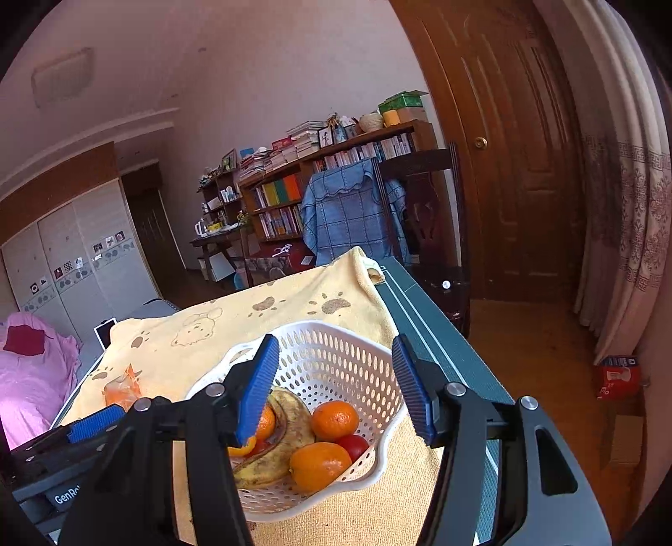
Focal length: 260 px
[request] I want to know how far the spot at pixel <460, 175> is from the camera. A rough figure will do. Tell me briefly.
[reply] 924 millimeters, roughly.
[request] Between the spot at pixel <137, 418> and the spot at pixel <295, 145>, which is at greater depth? Answer in a sentence.
[reply] The spot at pixel <295, 145> is farther.
[request] Estimate the distance from the camera to the spot at pixel <505, 437>. A rough figure will do. Answer in a sentence.
[reply] I'd say 58 millimeters.
[request] Distance from camera: which is greater, the spot at pixel <171, 144> or the spot at pixel <522, 336>? Answer in a sentence.
[reply] It would be the spot at pixel <171, 144>.
[request] what depth is the spot at pixel <471, 107> at
A rough figure will do. Tell me briefly.
[reply] 996 millimeters from the camera.
